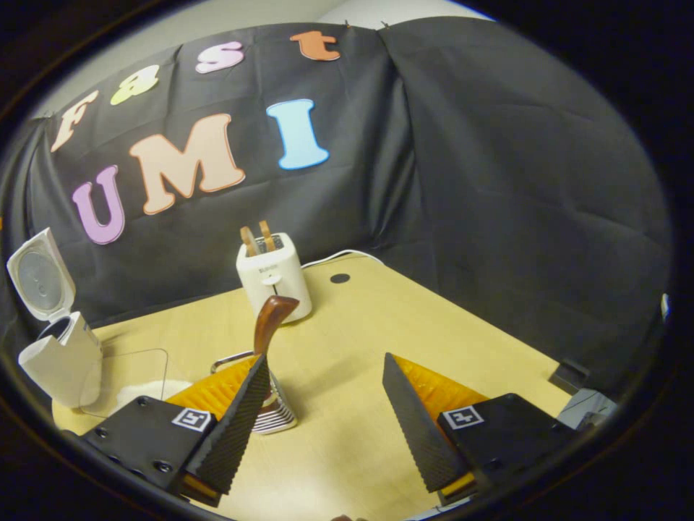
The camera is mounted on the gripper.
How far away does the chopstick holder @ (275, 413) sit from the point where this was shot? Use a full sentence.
The distance from the camera to the chopstick holder @ (275, 413) is 196 mm.
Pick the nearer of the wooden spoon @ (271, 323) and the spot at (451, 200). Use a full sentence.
Looking at the wooden spoon @ (271, 323) and the spot at (451, 200), what sits nearer the lens is the wooden spoon @ (271, 323).
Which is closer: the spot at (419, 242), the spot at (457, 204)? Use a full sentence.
Between the spot at (419, 242) and the spot at (457, 204), the one that comes first in depth is the spot at (457, 204).
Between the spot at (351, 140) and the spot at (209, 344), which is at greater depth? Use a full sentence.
From the camera's viewpoint, the farther of the spot at (351, 140) and the spot at (209, 344) is the spot at (351, 140).
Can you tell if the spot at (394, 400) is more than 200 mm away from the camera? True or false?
False
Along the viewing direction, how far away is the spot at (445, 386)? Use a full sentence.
The depth of the spot at (445, 386) is 96 mm.
